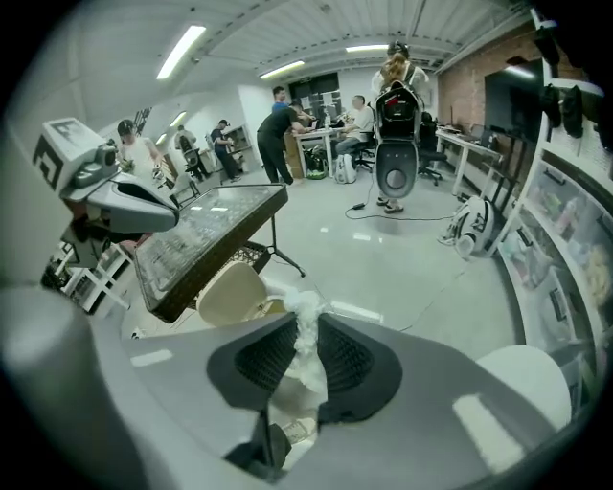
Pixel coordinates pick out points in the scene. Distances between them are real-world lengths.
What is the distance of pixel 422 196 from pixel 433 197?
0.149m

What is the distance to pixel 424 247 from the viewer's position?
98.3 cm

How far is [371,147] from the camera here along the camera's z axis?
2.098 m

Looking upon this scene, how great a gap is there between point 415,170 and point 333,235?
840mm

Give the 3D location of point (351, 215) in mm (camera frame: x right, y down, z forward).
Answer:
(428, -277, 1444)

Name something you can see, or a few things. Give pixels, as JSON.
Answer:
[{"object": "crumpled white tissue", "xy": [305, 337]}]

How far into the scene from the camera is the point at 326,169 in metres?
2.273

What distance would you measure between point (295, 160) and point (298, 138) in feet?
1.230

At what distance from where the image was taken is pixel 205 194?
28.92 inches

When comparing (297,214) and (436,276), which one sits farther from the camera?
(297,214)

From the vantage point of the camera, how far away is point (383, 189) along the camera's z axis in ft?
3.387

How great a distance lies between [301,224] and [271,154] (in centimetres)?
122.8

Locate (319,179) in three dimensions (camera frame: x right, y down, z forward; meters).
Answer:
(0.165, -1.079, 2.334)

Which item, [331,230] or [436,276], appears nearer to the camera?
[436,276]

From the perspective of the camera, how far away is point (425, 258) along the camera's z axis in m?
0.907

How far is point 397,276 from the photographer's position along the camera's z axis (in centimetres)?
87.2

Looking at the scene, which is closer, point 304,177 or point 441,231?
point 441,231

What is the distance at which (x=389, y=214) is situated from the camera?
4.437ft
